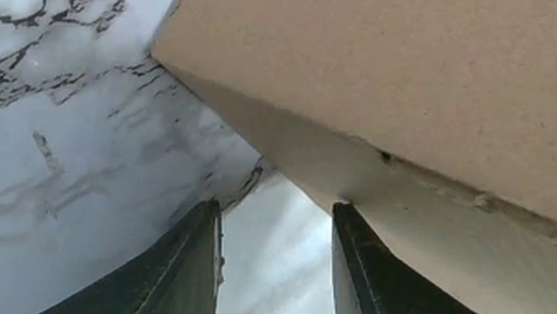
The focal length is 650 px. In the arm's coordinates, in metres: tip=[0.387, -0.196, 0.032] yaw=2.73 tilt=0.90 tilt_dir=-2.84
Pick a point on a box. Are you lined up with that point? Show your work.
Box: pixel (524, 38)
Spot straight below the gripper: (237, 199)
Offset right in the image: about -0.013 m (measured parallel to the ground, though from here the point appears right of the landing spot)
Offset up in the image: about 0.051 m
Image right, in the arm's axes = (cos(yaw), sin(yaw)) = (cos(2.73), sin(2.73)) = (-0.916, 0.400)
Image up, in the arm's axes = (-sin(yaw), cos(yaw)) = (-0.400, -0.916)
Move = offset right * image right + offset up * image up = -0.013 * (-0.916, 0.400) + 0.051 * (-0.400, -0.916) = (-0.008, -0.052) m
New position = tip + move = (0.387, -0.196) + (-0.008, -0.052) = (0.379, -0.248) m
Length of the move = sqrt((-0.008)^2 + (-0.052)^2) = 0.053 m
Lined up (within 0.02 m)? 0.053 >= 0.02, so no
